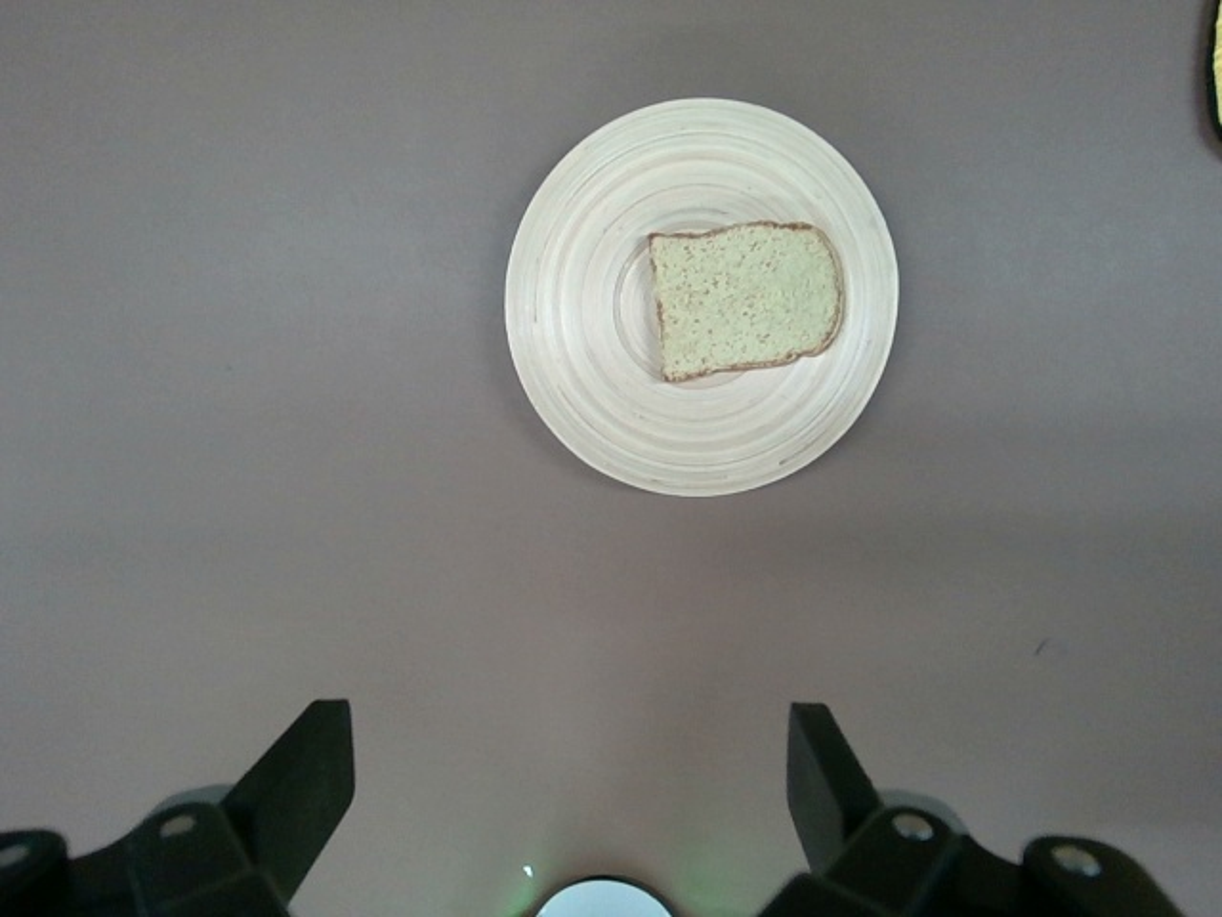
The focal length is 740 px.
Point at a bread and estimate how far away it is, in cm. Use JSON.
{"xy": [745, 298], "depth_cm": 57.6}
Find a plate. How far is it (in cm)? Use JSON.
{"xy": [575, 365], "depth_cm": 60.6}
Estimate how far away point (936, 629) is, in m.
0.65
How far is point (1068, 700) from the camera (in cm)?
65.7
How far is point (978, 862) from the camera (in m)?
0.10
